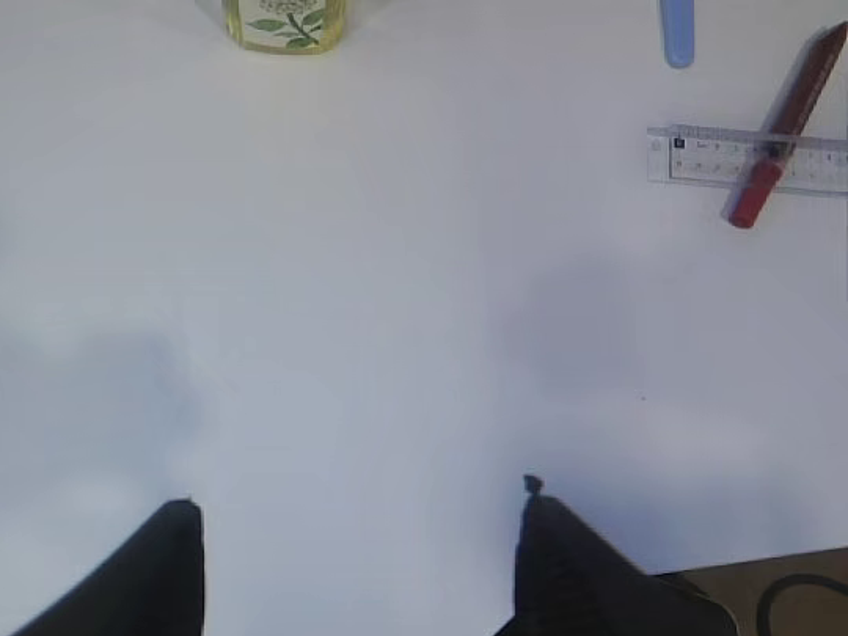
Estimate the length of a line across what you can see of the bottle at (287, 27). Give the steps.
Real span ≈ 5.6 cm
Edges: (228, 27), (343, 27)
Apparent span = 343 - 228 = 115 px
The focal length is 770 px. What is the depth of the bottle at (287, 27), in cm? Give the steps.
Depth = focal length * real span / apparent span = 770 * 5.6 / 115 = 37.5 cm
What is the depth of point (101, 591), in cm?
8.9
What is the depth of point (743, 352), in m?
0.390
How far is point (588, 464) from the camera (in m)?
0.373
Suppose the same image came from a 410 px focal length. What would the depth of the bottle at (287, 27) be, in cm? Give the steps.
Depth = focal length * real span / apparent span = 410 * 5.6 / 115 = 20.0 cm
